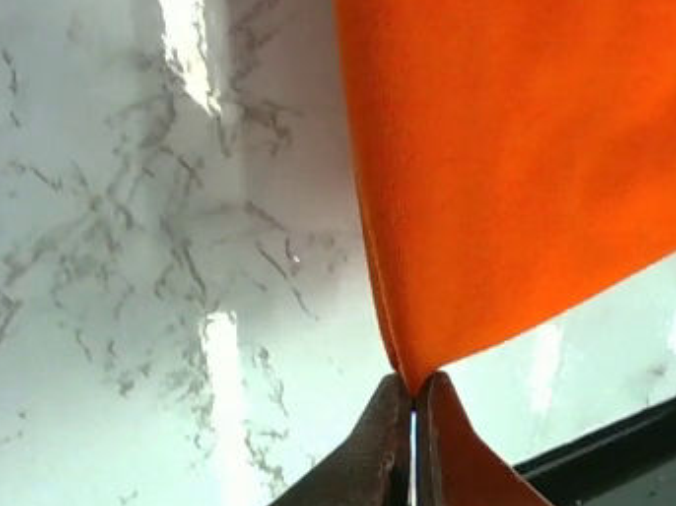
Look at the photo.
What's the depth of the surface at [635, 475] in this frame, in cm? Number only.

27.9

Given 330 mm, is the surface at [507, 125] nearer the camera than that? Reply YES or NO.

YES.

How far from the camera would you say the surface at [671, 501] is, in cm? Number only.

30.3

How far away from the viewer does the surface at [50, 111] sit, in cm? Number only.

12.3

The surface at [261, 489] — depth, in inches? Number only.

7.4

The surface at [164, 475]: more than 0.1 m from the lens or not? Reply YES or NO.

YES.

